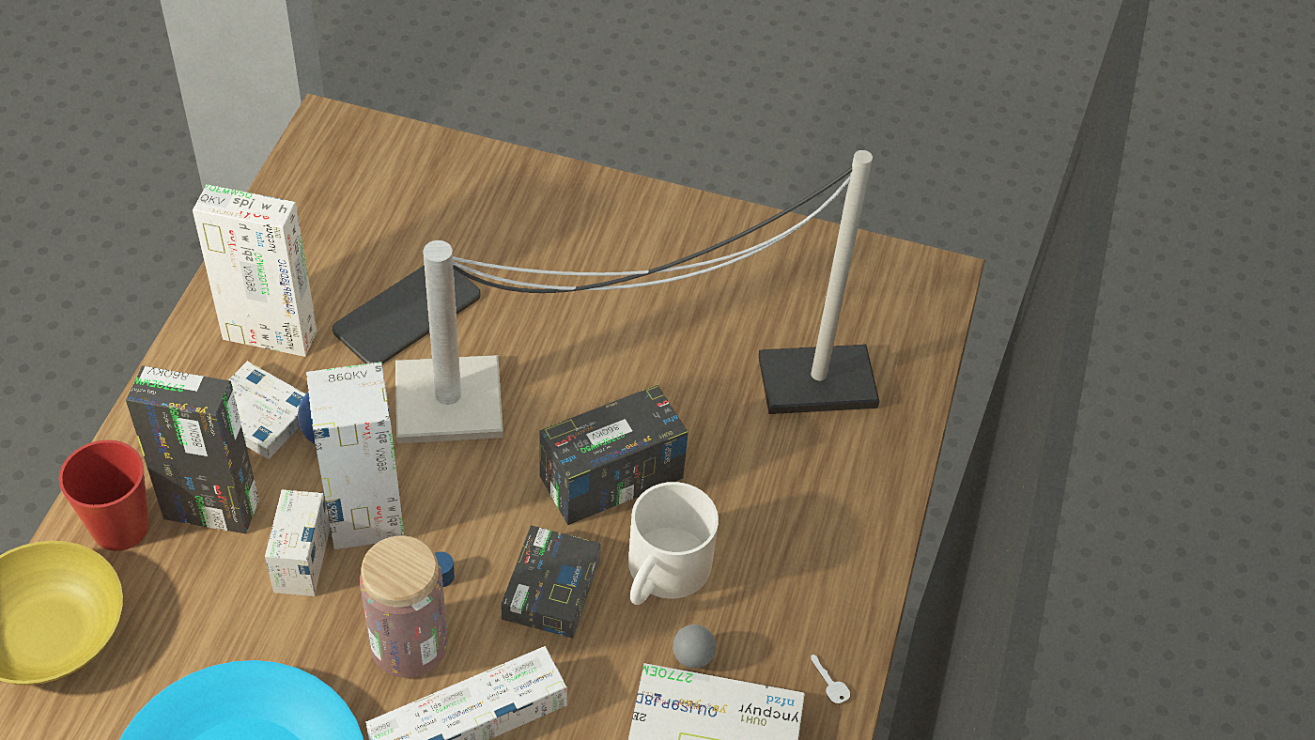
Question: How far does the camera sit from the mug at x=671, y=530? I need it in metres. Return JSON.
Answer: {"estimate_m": 1.68}

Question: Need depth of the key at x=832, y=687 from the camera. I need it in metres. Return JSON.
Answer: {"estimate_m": 1.59}

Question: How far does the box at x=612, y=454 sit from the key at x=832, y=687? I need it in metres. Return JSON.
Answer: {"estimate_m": 0.30}

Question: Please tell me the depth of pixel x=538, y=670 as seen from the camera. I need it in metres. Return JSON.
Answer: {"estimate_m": 1.54}

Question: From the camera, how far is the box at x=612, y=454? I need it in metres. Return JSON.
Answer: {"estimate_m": 1.64}

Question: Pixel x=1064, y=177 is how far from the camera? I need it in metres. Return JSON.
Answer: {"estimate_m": 1.80}

